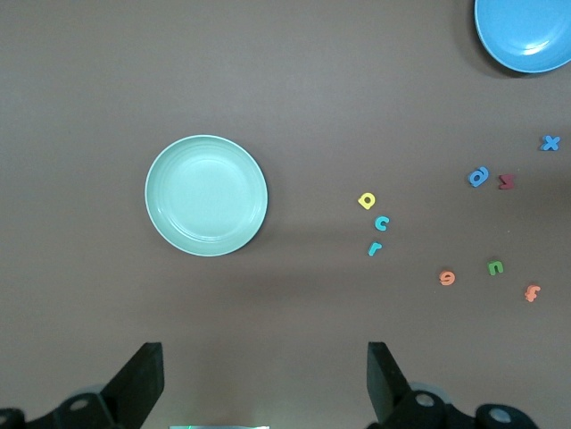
Distance of the spot at <306, 407> from the lens?
669 millimetres

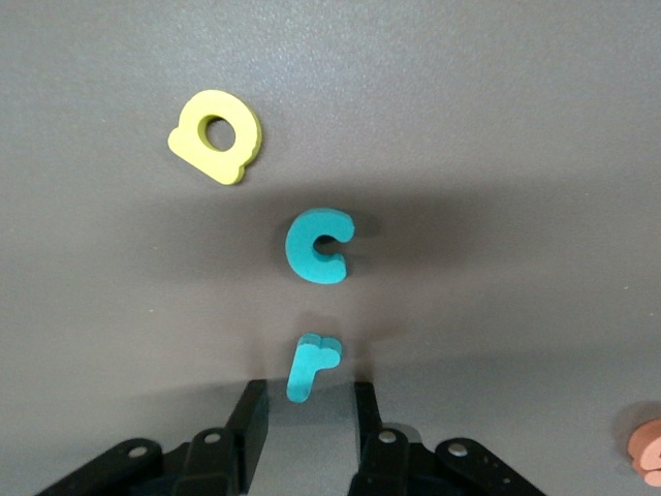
Distance of the spot at <513, 402> from the lens?
156 millimetres

